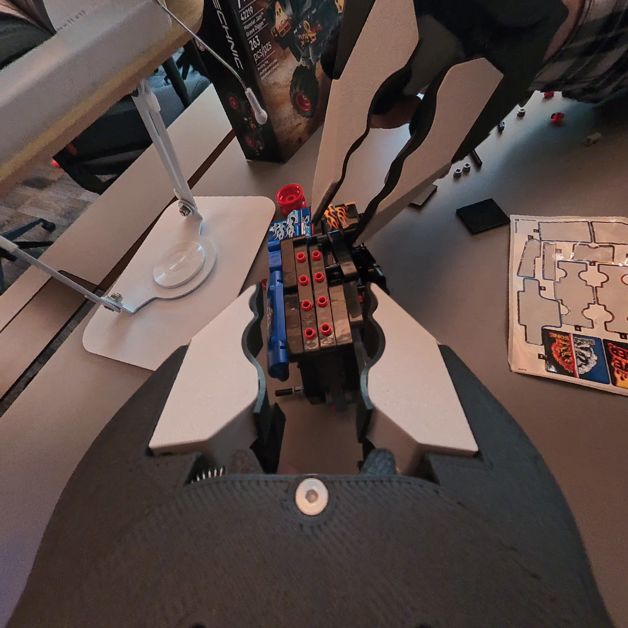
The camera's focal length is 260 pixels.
<question>does the surface at (545,113) sit further than 4 inches away from the lens
a. No
b. Yes</question>
<answer>b. Yes</answer>
<question>From where this photo was taken, how far away is the surface at (555,126)?
a. 11 inches
b. 23 inches
c. 51 inches</question>
<answer>a. 11 inches</answer>
<question>The surface at (555,126) and the surface at (288,533): distance?
a. 50 inches
b. 9 inches
c. 28 inches
d. 16 inches</question>
<answer>d. 16 inches</answer>
<question>Measure how much further back the surface at (403,176) is relative to the surface at (288,533).
a. 5 inches
b. 2 inches
c. 4 inches</question>
<answer>c. 4 inches</answer>
<question>Checking: how far is the surface at (580,218) from my camera right now?
a. 9 inches
b. 16 inches
c. 5 inches</question>
<answer>a. 9 inches</answer>
<question>I need to know: is the surface at (575,453) over 4 inches from the camera?
a. Yes
b. No</question>
<answer>a. Yes</answer>
<question>Compute the depth of the surface at (614,412) in camera coordinates.
a. 6 inches
b. 9 inches</question>
<answer>a. 6 inches</answer>
